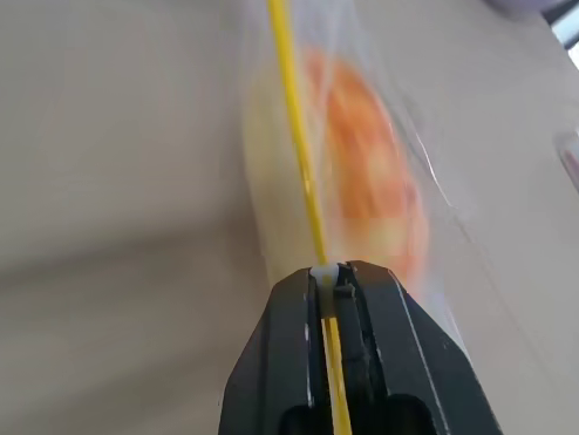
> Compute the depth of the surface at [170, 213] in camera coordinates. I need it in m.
0.162 meters.
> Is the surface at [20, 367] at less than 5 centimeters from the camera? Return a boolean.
False
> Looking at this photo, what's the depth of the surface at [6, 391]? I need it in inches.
4.5 inches.
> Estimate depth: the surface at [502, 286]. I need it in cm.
26.4 centimeters.
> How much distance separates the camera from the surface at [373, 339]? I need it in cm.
6.9 centimeters.
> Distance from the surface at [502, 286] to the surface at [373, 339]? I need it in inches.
8.9 inches.
